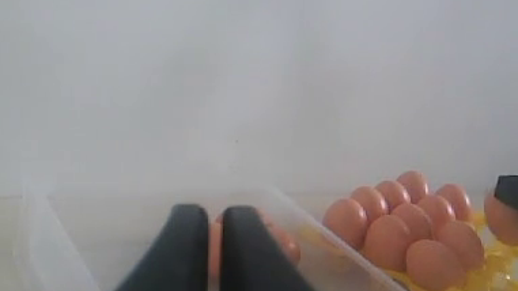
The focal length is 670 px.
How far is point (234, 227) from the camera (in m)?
0.10
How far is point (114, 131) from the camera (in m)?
0.68
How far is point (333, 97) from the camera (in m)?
0.75
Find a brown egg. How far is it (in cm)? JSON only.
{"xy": [434, 265], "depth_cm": 59.3}
